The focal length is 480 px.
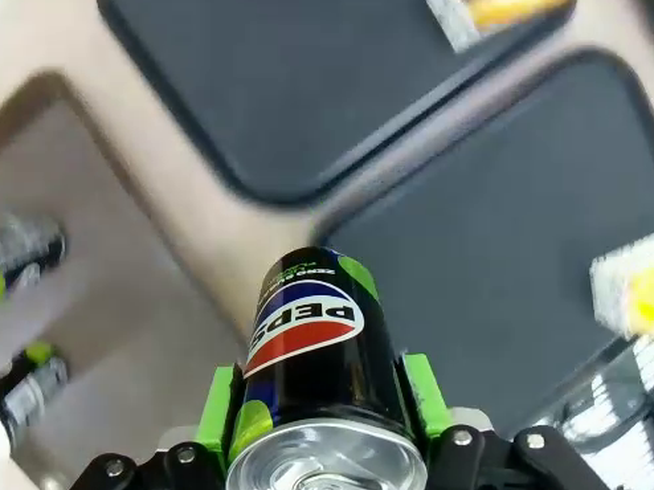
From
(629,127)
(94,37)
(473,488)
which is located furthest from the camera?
(629,127)

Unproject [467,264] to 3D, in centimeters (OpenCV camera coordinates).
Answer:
(11.4, 1.5, 37.6)

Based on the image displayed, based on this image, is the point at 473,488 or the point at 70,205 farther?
the point at 70,205

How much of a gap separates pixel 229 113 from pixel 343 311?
0.23m

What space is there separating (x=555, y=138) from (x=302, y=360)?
323 millimetres

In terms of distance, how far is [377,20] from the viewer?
33.1 cm

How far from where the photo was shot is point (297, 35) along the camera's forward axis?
33.0cm

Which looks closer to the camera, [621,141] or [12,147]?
[12,147]

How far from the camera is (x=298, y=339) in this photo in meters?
0.14

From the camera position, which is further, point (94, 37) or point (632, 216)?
point (632, 216)

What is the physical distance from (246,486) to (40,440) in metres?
0.41

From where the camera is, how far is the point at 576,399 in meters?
0.56

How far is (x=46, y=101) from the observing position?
32.5 cm

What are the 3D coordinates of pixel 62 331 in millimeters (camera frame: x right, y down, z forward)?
(-227, 76, 366)

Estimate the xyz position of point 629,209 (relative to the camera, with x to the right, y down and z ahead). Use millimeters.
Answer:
(274, -31, 374)

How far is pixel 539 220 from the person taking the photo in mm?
372

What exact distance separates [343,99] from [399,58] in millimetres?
53

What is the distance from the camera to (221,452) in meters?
0.11

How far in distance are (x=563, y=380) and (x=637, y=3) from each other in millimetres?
360

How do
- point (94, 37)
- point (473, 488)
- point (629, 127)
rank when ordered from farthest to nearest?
point (629, 127) > point (94, 37) > point (473, 488)

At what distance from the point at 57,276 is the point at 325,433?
33.5cm

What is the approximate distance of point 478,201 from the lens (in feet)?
1.20

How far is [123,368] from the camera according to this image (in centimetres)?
37.6
